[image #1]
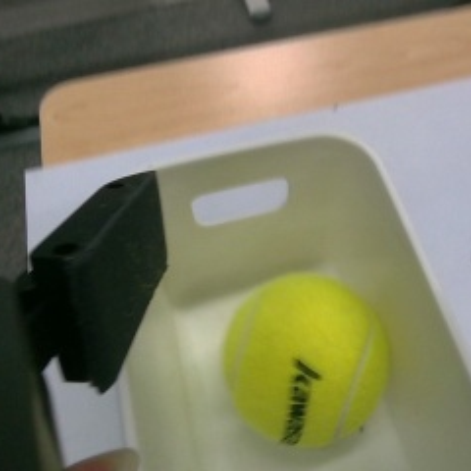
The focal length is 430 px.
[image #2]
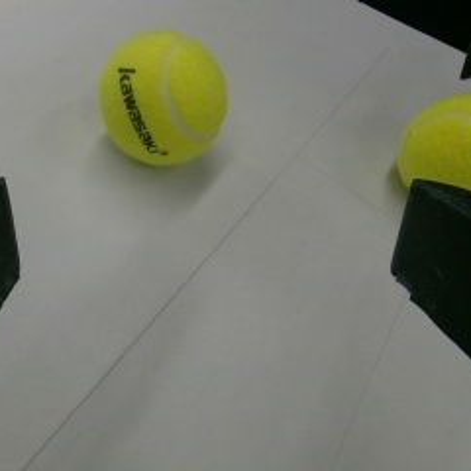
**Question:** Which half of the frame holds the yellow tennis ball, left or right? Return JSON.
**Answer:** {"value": "left"}

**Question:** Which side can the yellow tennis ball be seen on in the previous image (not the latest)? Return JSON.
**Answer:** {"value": "right"}

